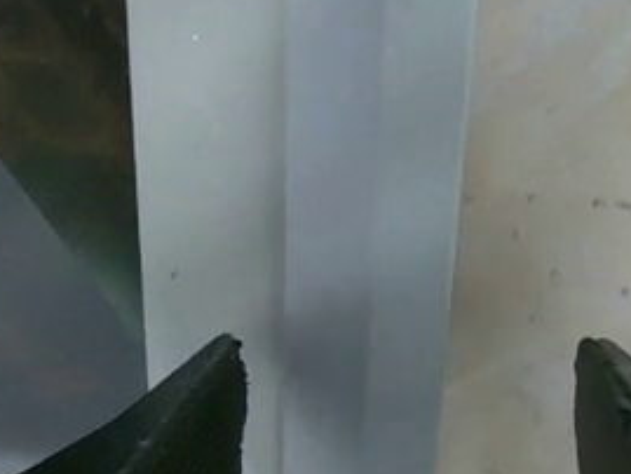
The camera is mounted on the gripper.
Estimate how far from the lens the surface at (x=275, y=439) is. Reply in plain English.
Around 173 mm.
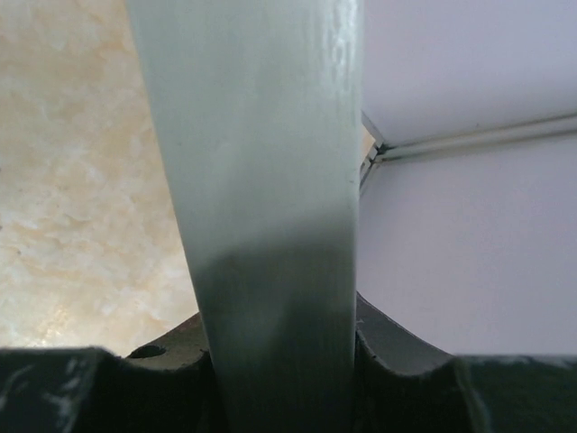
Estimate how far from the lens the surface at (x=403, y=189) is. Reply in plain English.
Around 652 mm.
